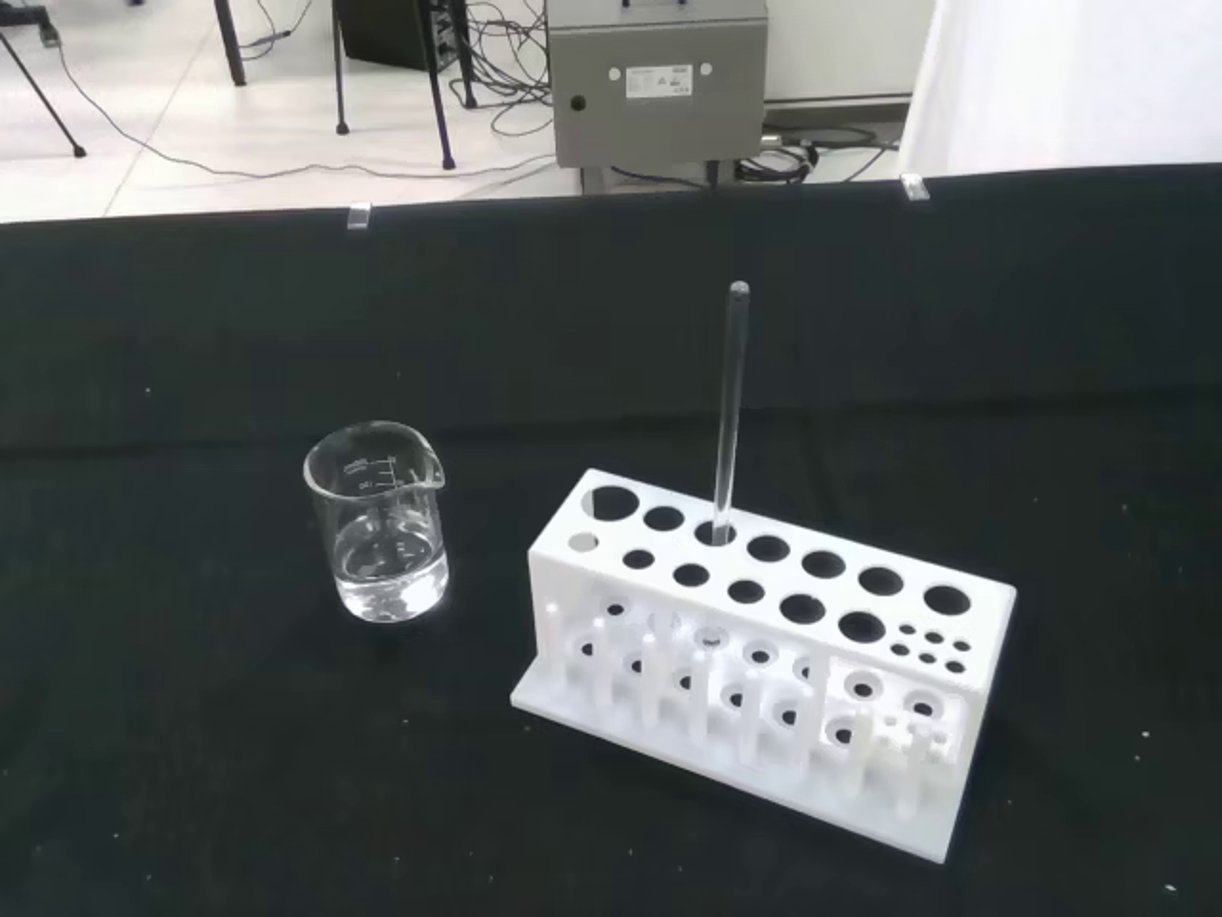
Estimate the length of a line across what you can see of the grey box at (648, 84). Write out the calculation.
Physical span ≈ 43.9 cm
Edge pixels: (552, 84), (764, 84)
Span in pixels = 764 − 552 = 212 px
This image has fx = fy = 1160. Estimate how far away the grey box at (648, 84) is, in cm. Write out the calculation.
Distance from the camera = focal length × physical span / span in pixels = 1160 × 43.9 / 212 = 240.2 cm
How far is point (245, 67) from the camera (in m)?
3.22
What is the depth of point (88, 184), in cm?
270.7
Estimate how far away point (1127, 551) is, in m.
0.70
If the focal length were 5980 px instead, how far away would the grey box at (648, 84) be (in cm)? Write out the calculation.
Distance from the camera = focal length × physical span / span in pixels = 5980 × 43.9 / 212 = 1238.3 cm
